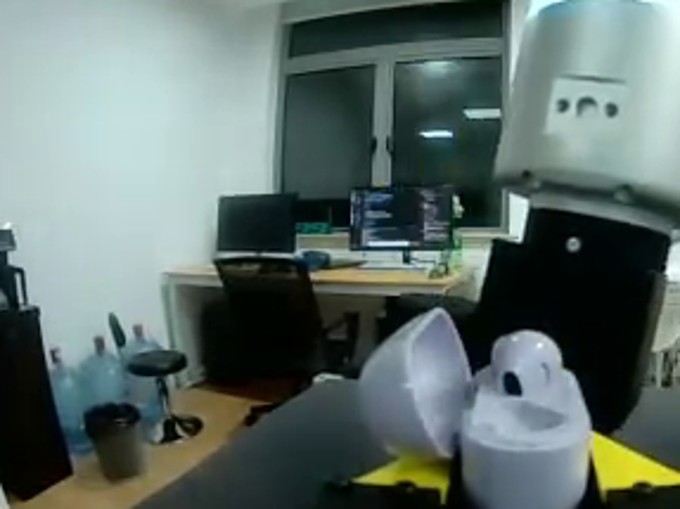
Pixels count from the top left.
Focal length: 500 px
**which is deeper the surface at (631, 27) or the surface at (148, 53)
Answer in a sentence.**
Between the surface at (631, 27) and the surface at (148, 53), the object deeper in the scene is the surface at (148, 53).

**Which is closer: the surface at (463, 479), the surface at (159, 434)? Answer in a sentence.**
In this photo, of the surface at (463, 479) and the surface at (159, 434), the one closer to the camera is the surface at (463, 479).

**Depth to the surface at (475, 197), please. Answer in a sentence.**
The surface at (475, 197) is at a depth of 297 cm.

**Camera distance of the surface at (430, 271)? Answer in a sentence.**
Measured from the camera, the surface at (430, 271) is 239 cm away.

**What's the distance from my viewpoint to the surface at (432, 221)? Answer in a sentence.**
The surface at (432, 221) has a depth from the camera of 257 cm.

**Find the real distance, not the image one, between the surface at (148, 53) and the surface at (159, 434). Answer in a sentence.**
In the real scene, the surface at (148, 53) and the surface at (159, 434) are separated by 199 cm, point to point.

